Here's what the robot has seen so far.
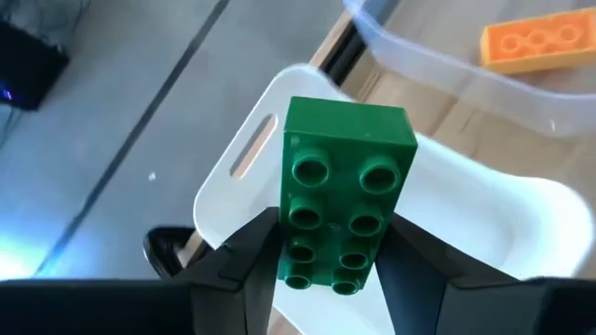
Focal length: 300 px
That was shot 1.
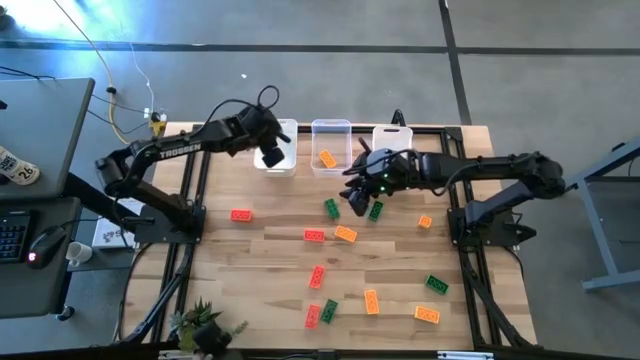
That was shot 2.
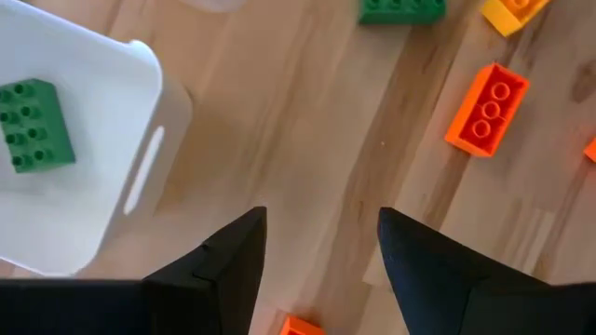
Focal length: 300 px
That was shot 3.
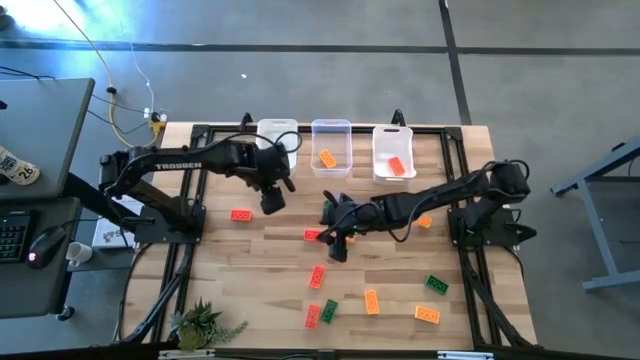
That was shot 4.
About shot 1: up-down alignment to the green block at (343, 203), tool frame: Up by 1.9 cm
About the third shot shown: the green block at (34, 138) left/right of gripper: Left
